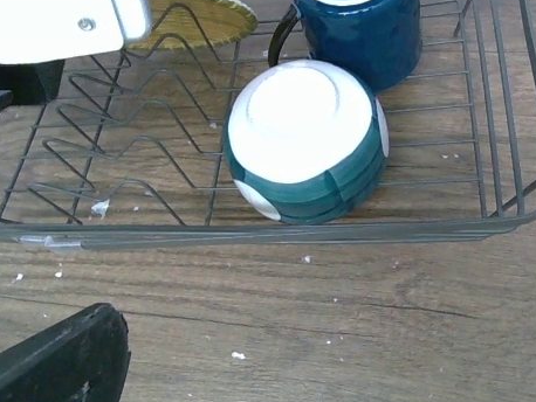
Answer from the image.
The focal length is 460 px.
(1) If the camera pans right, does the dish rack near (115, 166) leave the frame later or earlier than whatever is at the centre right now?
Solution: Earlier
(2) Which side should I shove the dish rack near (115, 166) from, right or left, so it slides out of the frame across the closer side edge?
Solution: Right
